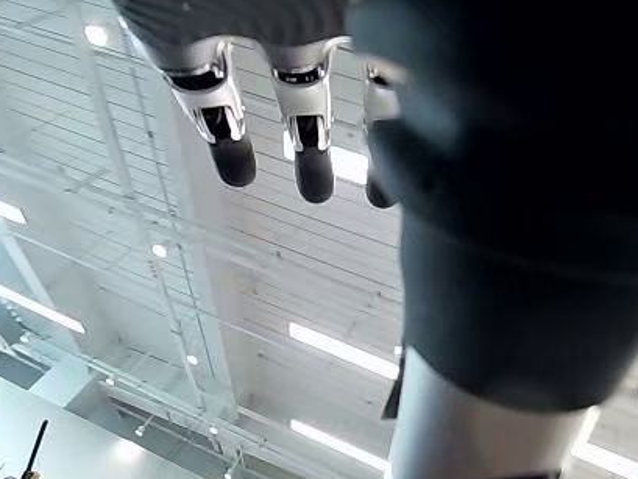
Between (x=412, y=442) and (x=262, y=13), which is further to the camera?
(x=412, y=442)

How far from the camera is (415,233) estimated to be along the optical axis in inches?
3.71

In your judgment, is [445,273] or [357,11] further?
[445,273]

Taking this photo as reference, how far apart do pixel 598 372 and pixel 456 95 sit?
62 millimetres

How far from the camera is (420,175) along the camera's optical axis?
0.283 feet

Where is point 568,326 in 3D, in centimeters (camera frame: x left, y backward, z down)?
(-4.8, -8.5, 1.7)

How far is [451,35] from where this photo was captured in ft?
0.25

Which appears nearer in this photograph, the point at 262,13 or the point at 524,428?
the point at 262,13

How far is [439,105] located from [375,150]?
0.047 ft

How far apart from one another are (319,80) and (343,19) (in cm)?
4.7

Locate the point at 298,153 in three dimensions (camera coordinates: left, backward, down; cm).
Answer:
(0.6, -15.1, -2.6)

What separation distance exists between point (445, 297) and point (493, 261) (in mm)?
14

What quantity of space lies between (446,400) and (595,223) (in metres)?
0.05

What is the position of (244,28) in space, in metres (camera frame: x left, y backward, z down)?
(0.011, -0.075, -0.031)

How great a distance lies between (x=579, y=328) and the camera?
8.4cm

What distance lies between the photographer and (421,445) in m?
0.11

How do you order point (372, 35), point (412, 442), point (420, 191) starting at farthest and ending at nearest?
point (412, 442) → point (420, 191) → point (372, 35)

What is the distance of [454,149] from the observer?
0.08 meters

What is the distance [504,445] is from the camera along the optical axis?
0.10 meters

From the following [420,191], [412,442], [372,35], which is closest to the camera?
[372,35]

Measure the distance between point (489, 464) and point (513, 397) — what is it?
0.066 feet

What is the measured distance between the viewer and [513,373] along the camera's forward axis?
0.09 metres

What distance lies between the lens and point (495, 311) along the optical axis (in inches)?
3.49
